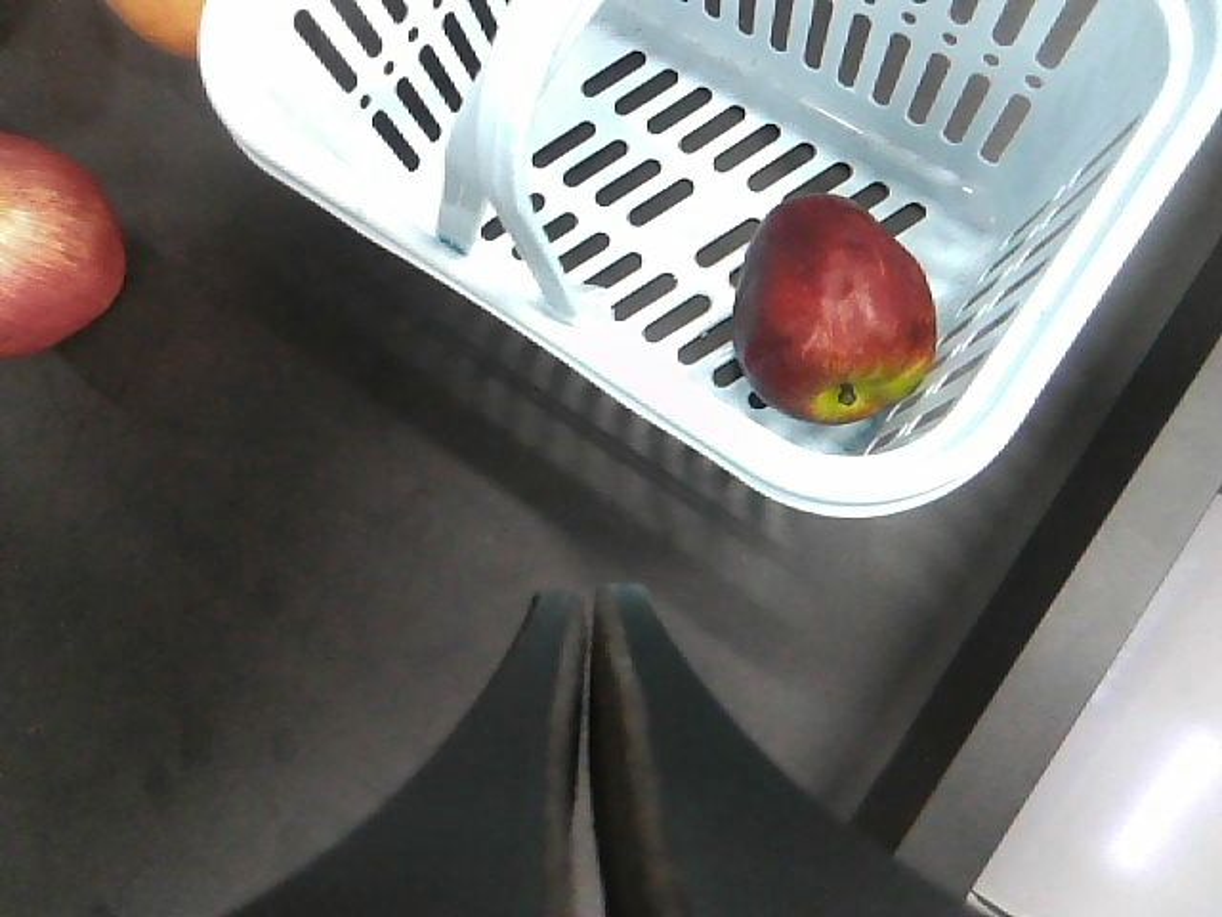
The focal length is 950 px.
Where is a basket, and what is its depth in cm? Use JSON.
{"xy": [579, 163], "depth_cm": 42.9}
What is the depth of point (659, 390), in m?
0.26
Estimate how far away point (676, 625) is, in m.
0.38
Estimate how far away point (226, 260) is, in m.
0.45
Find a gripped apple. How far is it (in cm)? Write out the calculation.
Position in the image: (833, 325)
Edges: (833, 195), (833, 423)
Span in pixels = 423 - 195 = 228 px
Real span ≈ 8.1 cm
Distance = focal length · real span / span in pixels = 950 · 8.1 / 228 = 33.8 cm
